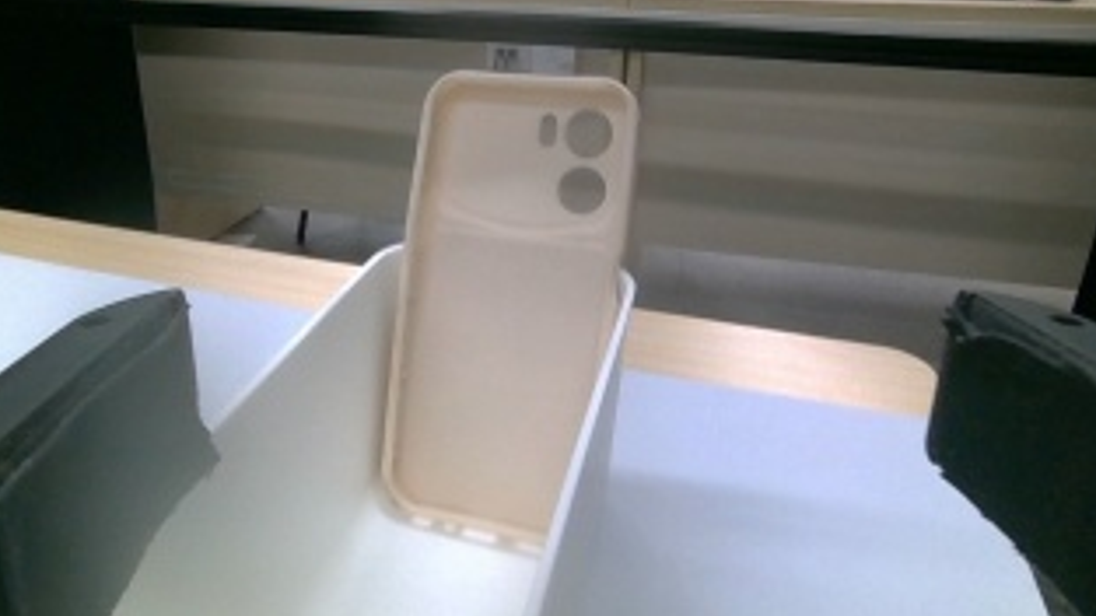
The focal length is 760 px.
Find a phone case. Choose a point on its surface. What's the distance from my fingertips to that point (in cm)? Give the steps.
Where the fingertips would meet: at (552, 322), depth: about 11.2 cm
Phone case: at (526, 152), depth: about 28.2 cm
Ahead = object depth - fingertip depth = 28.2 - 11.2 = 17.0 cm
Right of the fingertips: about 0.4 cm
Down from the fingertips: about -5.1 cm
Straight-line distance = sqrt(ahead^2 + right^2 + down^2) = sqrt(17.0^2 + 0.4^2 + (-5.1)^2) = 17.8 cm
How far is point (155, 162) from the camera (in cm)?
179.9
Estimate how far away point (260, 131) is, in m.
1.68
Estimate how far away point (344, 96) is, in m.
1.58
